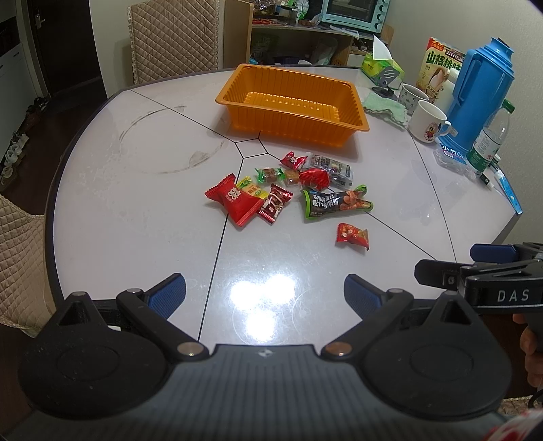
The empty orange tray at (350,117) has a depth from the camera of 477 millimeters.
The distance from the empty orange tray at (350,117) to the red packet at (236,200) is 316 millimeters.
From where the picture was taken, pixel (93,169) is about 377 millimeters away.
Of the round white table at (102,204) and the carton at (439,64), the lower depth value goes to the round white table.
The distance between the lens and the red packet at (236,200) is 332 millimeters.
